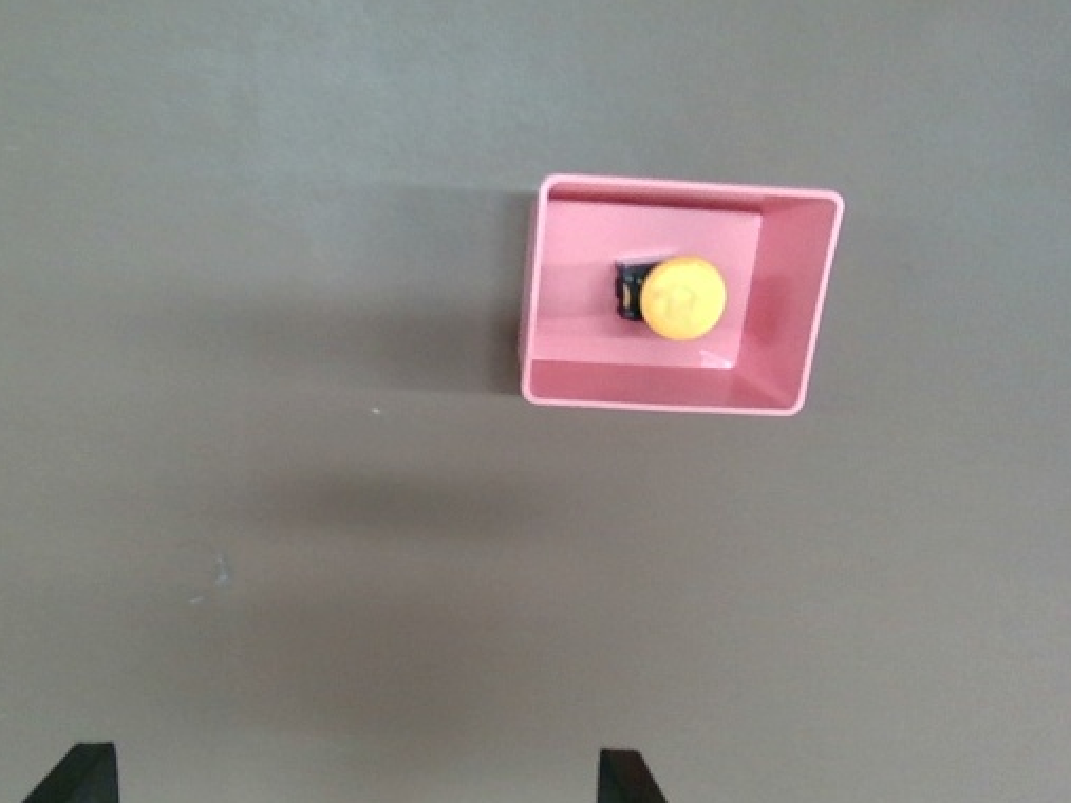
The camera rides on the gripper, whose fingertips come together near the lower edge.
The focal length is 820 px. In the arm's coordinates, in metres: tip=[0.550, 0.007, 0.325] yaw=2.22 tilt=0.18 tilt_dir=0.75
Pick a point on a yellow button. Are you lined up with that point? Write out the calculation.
Yellow button: at (683, 294)
Going straight down, the gripper lands at: (383, 409)
Error right in the image ≈ 0.142 m
Error up in the image ≈ 0.072 m
Image right, in the arm's axes = (cos(yaw), sin(yaw)) = (cos(2.22), sin(2.22)) = (-0.605, 0.797)
Image up, in the arm's axes = (-sin(yaw), cos(yaw)) = (-0.797, -0.605)
Move = error right · image right + error up · image up = 0.142 · (-0.605, 0.797) + 0.072 · (-0.797, -0.605) = (-0.143, 0.070) m
New position = tip + move = (0.550, 0.007) + (-0.143, 0.070) = (0.407, 0.077) m
Distance to move = √((-0.143)² + 0.070²) = 0.159 m
Lined up (within 0.02 m)? 0.159 ≥ 0.02, so no
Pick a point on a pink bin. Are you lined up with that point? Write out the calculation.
Pink bin: at (767, 237)
Going straight down, the gripper lands at: (383, 409)
Error right in the image ≈ 0.212 m
Error up in the image ≈ 0.095 m
Image right, in the arm's axes = (cos(yaw), sin(yaw)) = (cos(2.22), sin(2.22)) = (-0.605, 0.797)
Image up, in the arm's axes = (-sin(yaw), cos(yaw)) = (-0.797, -0.605)
Move = error right · image right + error up · image up = 0.212 · (-0.605, 0.797) + 0.095 · (-0.797, -0.605) = (-0.204, 0.111) m
New position = tip + move = (0.550, 0.007) + (-0.204, 0.111) = (0.346, 0.118) m
Distance to move = √((-0.204)² + 0.111²) = 0.232 m
Lined up (within 0.02 m)? 0.232 ≥ 0.02, so no
